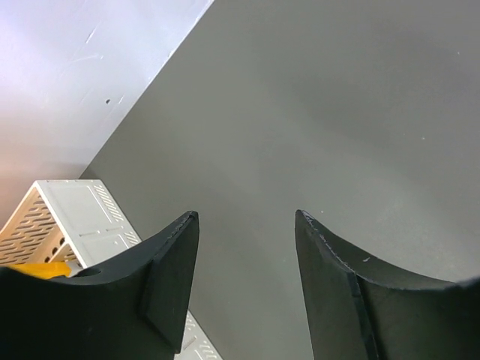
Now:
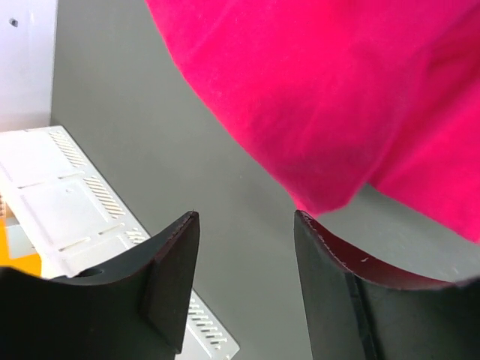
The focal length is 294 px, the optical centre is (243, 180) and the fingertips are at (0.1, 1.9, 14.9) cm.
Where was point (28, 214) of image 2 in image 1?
[90, 261]
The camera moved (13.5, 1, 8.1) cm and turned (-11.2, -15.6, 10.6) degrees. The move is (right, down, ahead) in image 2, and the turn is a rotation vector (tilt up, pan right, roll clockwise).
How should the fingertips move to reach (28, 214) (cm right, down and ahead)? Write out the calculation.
Same point in image 1: (90, 261)
Lens distortion: small
Without the rotation = (90, 261) rotated by (11.2, 15.6, -10.6) degrees = (194, 214)
Shift in x = 194 - 28 = 166 px
Pixels from centre = 194 - 243 = -49 px
Depth = (focal length * move right - pixels from centre * move ahead) / shift = (294 * 13.5 - (-49) * 8.1) / 166 = (3969 - (-396.9)) / 166 = 4365.9 / 166 = 26.3 cm
Right of the camera ~ -19.6 cm
Down from the camera ~ 3.1 cm
From the fingertips = (right, down, depth) - fingertips = (-19.6, 3.1, 26.3) - (0.1, 1.9, 14.9) = (-19.7, 1.2, 11.4) cm
Would closing now pinch that exact spot? no
